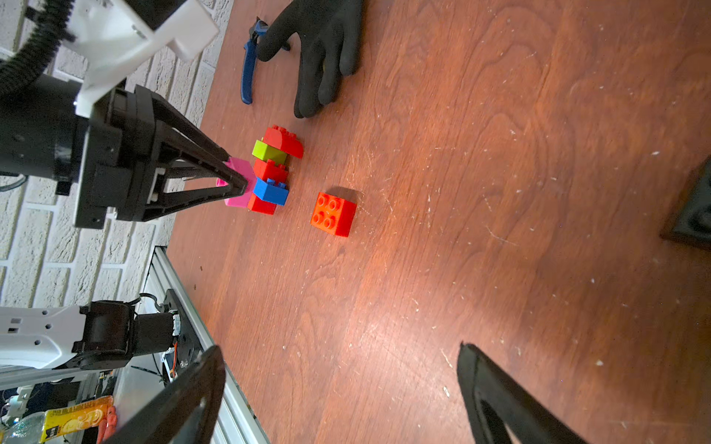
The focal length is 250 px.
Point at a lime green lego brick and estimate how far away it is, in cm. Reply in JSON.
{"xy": [265, 153], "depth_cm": 30.4}
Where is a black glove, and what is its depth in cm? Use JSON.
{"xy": [324, 22], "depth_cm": 28.2}
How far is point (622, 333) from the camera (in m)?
0.12
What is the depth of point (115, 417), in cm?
60.6
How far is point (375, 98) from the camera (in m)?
0.24
